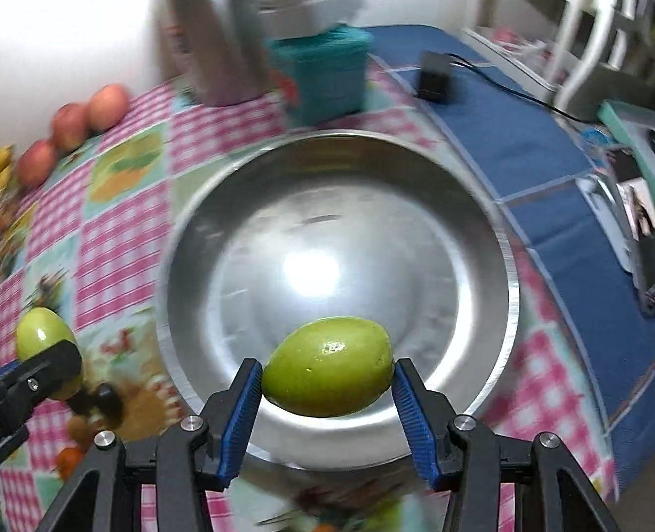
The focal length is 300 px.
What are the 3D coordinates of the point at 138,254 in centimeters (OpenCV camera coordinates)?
(-16.3, -1.2, 22.7)

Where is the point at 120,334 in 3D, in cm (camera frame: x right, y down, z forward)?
(-16.7, 5.2, 19.8)

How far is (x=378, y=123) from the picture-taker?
27.3cm

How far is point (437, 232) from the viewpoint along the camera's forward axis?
0.210 meters

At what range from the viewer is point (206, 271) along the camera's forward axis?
0.675ft

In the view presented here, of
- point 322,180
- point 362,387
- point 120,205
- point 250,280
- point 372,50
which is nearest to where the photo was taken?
point 362,387

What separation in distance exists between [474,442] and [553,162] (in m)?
0.318

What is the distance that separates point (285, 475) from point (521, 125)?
0.402m

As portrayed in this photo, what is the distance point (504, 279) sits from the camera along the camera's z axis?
0.167 metres

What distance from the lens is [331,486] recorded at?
14.2 cm

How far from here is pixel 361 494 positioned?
13.7 cm

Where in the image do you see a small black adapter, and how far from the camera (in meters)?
[435, 78], 0.258 meters

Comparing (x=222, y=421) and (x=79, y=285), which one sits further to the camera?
(x=79, y=285)

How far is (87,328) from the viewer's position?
7.93 inches

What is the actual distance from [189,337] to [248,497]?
0.110 m

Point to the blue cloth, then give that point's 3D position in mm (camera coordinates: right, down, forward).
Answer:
(514, 146), at (192, -127, 254)

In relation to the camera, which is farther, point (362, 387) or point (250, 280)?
point (250, 280)

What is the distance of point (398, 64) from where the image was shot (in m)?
0.327

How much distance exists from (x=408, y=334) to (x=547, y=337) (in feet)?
0.354
